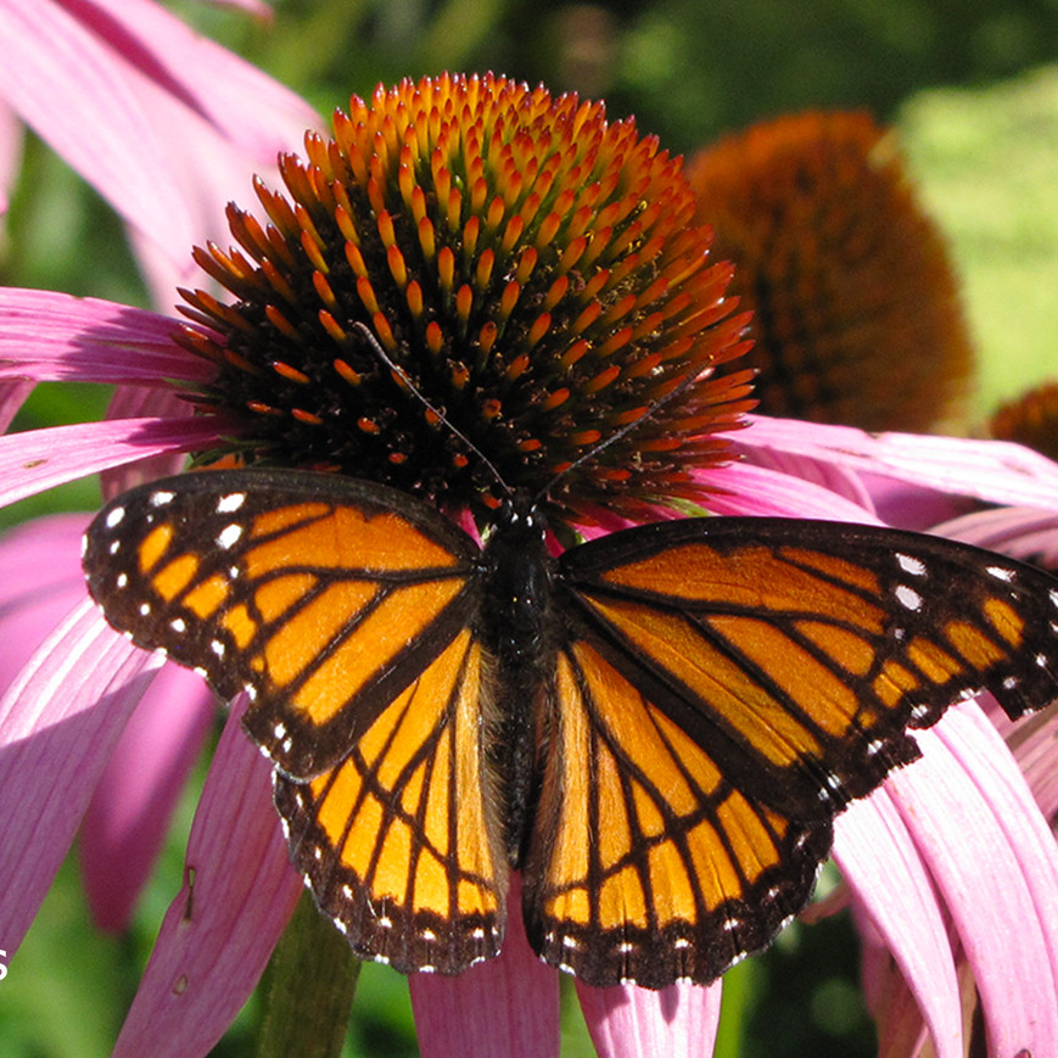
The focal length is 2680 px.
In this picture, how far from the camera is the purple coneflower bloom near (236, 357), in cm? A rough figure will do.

roughly 19 centimeters

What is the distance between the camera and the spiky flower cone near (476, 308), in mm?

roughly 190 millimeters

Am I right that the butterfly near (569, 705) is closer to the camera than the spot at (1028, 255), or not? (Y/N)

Y

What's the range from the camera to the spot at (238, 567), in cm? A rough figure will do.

roughly 16 centimeters

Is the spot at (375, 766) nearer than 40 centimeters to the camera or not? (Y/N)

Y

